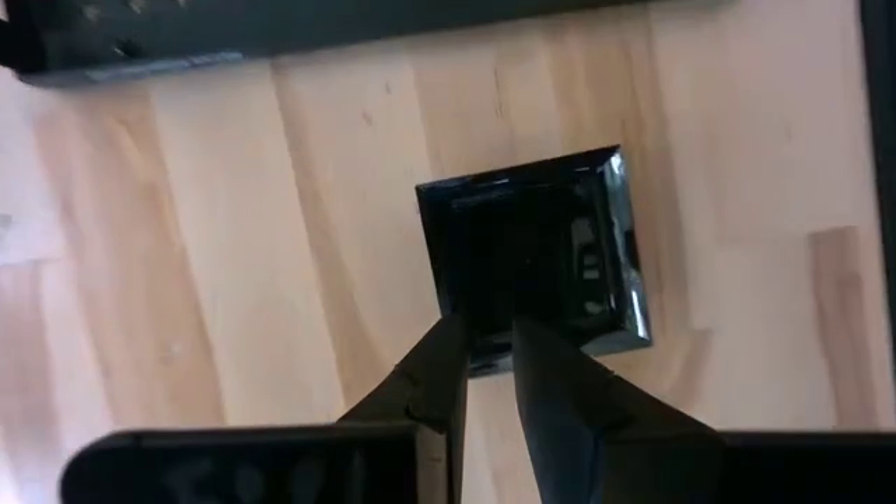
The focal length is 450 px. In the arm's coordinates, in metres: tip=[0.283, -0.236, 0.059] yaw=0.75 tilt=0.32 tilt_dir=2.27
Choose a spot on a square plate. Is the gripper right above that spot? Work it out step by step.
Square plate: at (539, 262)
Spot straight below the gripper: (482, 312)
Offset right in the image ≈ 0.019 m
Offset up in the image ≈ 0.016 m
Image right, in the arm's axes = (cos(yaw), sin(yaw)) = (cos(0.75), sin(0.75)) = (0.732, 0.682)
Image up, in the arm's axes = (-sin(yaw), cos(yaw)) = (-0.682, 0.732)
Move = offset right × image right + offset up × image up = 0.019 × (0.732, 0.682) + 0.016 × (-0.682, 0.732) = (0.003, 0.025) m
Target = tip + move = (0.283, -0.236) + (0.003, 0.025) = (0.286, -0.211) m
Length of the move = √(0.003² + 0.025²) = 0.025 m
Lined up (within 0.02 m)? 0.025 ≥ 0.02, so no
